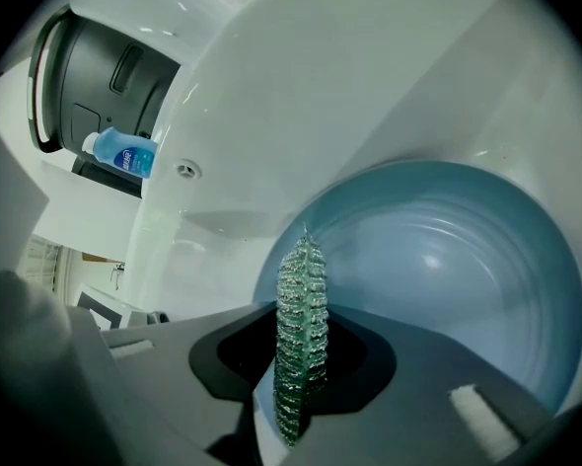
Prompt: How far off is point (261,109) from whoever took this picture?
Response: 69 millimeters

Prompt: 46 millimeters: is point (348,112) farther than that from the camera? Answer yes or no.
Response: yes

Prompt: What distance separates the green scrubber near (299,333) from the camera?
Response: 77 millimeters

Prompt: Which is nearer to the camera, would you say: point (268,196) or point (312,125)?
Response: point (312,125)

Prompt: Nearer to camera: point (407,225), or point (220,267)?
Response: point (407,225)

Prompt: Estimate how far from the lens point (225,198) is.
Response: 151 millimeters

